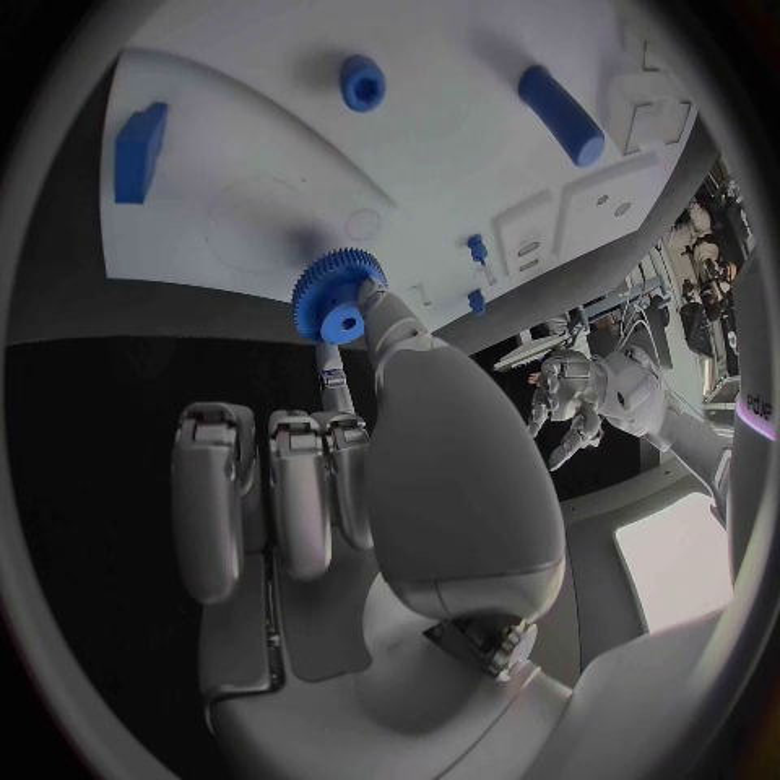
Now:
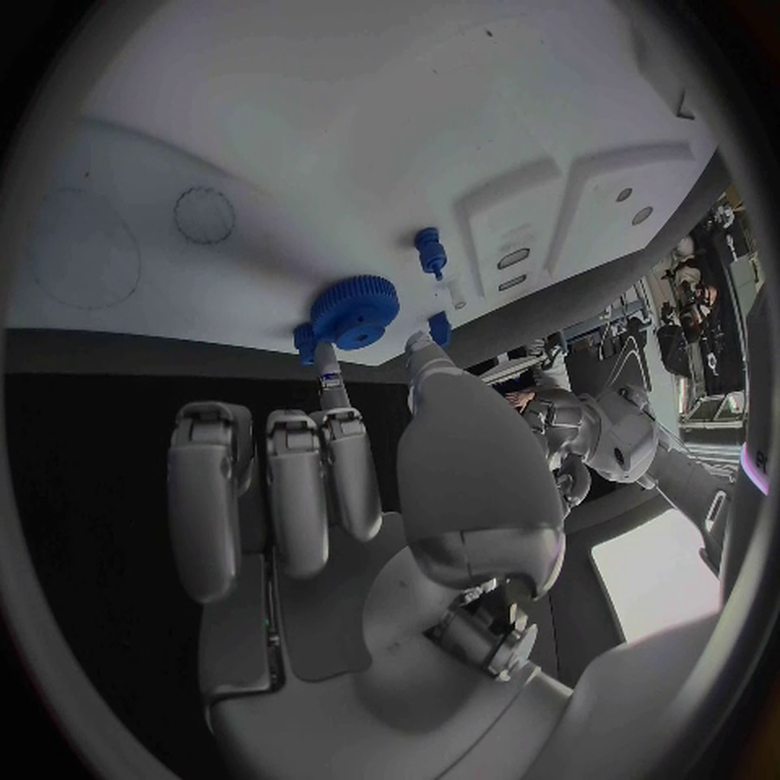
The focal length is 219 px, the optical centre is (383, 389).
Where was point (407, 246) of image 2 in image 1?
[462, 246]
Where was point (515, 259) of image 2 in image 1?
[530, 249]
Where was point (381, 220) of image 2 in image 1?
[450, 231]
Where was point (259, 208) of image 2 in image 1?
[391, 223]
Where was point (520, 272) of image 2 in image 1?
[534, 257]
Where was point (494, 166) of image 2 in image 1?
[514, 199]
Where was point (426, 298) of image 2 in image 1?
[467, 278]
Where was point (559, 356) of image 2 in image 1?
[581, 335]
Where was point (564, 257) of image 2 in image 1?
[565, 244]
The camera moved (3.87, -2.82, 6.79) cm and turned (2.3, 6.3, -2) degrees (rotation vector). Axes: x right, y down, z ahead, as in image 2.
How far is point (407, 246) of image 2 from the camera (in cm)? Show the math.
Same point in image 1: (462, 246)
Lens distortion: too large to triangulate
Estimated depth ≈ 10.7 cm
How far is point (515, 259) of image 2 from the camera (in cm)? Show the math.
Same point in image 1: (530, 249)
Lens distortion: too large to triangulate
Estimated depth ≈ 12.2 cm
